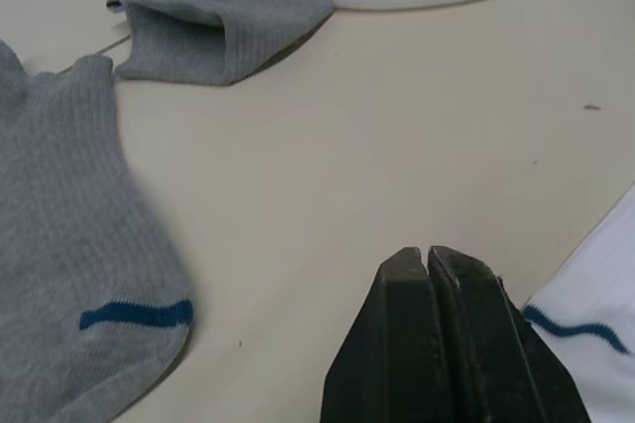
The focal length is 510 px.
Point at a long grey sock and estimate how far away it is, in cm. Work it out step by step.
Position in the image: (206, 26)
Edges: (128, 18), (310, 32)
Size in the image = √((310 − 128)² + (32 − 18)²) = 183 px
Real size ≈ 9.5 cm
Distance = focal length × real size ÷ size in the image = 510 × 9.5 ÷ 183 = 26.5 cm
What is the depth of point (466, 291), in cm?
7.3
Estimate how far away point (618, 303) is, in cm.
16.7
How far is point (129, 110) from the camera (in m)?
0.252
